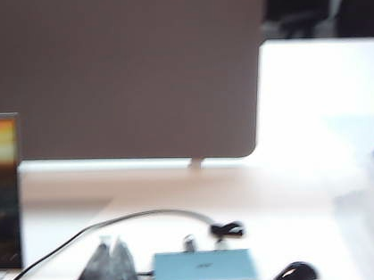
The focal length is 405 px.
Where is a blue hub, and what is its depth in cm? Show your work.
Pixel: (205, 271)
Edges: (155, 274), (254, 270)
Span in the image = sqrt((254 - 155)^2 + (274 - 270)^2) = 99 px
True span: about 11.5 cm
Distance from the camera = focal length * true span / span in the image = 405 * 11.5 / 99 = 47.0 cm
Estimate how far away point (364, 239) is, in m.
0.53
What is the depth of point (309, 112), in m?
0.87
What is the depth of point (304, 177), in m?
0.66
